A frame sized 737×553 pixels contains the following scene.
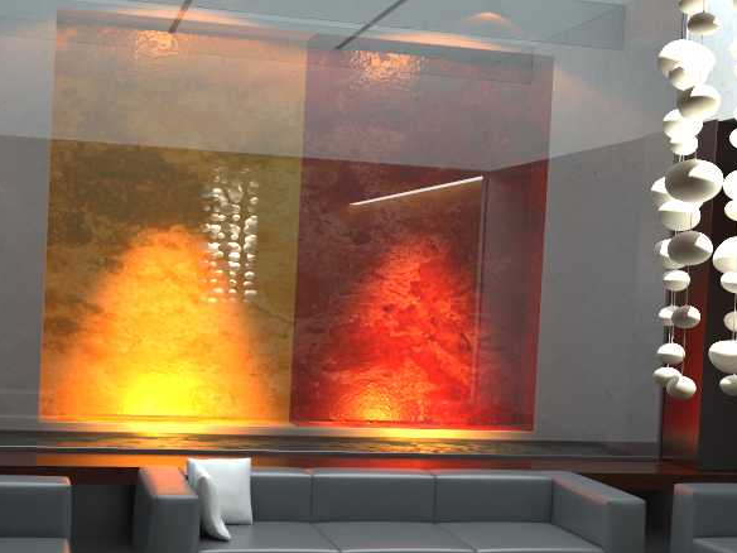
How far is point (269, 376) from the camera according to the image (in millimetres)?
7471

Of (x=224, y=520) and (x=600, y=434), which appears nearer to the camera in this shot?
(x=224, y=520)

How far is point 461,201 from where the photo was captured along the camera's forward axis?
7855 millimetres

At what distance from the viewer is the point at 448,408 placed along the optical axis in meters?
7.84

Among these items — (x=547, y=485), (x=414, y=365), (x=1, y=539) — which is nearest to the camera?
(x=1, y=539)

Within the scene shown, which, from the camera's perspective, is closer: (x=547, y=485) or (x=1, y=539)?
(x=1, y=539)

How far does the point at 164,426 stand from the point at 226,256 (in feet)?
3.91

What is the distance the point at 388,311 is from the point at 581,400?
5.21ft

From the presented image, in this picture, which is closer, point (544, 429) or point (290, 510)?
point (290, 510)

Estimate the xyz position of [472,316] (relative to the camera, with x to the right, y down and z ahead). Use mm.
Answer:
(722, 280, 7888)

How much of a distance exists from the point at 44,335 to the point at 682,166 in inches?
195

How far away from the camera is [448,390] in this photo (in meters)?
7.84

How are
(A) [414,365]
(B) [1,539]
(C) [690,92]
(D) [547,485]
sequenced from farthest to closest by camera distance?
(A) [414,365], (D) [547,485], (B) [1,539], (C) [690,92]

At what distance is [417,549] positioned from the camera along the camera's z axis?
5918 millimetres

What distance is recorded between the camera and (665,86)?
327 inches

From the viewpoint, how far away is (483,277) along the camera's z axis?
791cm

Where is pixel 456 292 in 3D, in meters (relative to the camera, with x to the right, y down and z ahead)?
(0.60, 0.11, 7.85)

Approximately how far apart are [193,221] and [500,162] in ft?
7.21

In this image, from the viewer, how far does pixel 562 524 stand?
265 inches

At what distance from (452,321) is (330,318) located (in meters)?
0.88

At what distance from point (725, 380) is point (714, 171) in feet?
2.19

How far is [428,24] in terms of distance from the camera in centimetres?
778

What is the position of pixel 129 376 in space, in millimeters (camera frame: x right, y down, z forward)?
(-1561, 655, 7202)
